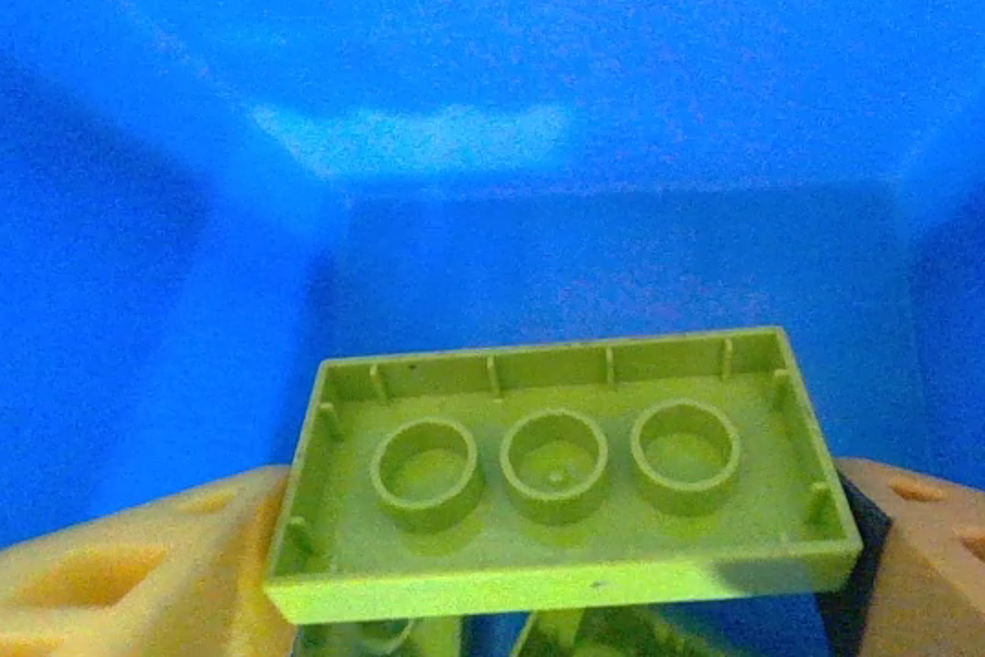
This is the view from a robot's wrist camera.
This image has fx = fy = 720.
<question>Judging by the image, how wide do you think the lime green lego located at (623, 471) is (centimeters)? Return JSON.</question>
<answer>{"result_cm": 3.0}</answer>
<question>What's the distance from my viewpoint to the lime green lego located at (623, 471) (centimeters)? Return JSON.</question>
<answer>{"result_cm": 8.7}</answer>
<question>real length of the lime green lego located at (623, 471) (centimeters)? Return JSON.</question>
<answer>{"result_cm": 6.3}</answer>
